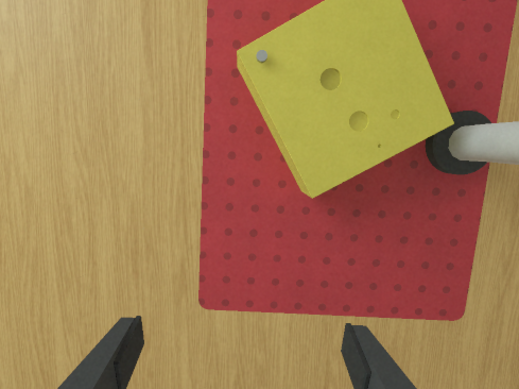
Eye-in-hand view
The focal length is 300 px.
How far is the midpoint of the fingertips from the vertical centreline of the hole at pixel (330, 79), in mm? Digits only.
176

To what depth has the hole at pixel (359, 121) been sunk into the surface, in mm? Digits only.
4

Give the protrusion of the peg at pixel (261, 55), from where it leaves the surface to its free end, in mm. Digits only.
7

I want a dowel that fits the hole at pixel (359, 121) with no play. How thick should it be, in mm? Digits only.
24

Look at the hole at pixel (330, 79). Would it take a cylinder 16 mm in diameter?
yes

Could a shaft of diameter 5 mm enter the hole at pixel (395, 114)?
yes

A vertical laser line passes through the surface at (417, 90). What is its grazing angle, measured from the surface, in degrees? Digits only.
90

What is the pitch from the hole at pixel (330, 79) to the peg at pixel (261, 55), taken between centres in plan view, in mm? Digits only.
87

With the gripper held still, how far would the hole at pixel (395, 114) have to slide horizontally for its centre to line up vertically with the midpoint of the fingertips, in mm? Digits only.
212

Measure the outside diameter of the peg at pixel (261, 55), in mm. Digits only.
13

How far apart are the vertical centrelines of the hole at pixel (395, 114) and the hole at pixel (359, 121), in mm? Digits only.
45

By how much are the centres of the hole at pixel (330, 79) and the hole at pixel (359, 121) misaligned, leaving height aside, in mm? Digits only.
61

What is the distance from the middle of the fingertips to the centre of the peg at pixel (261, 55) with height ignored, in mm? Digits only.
166

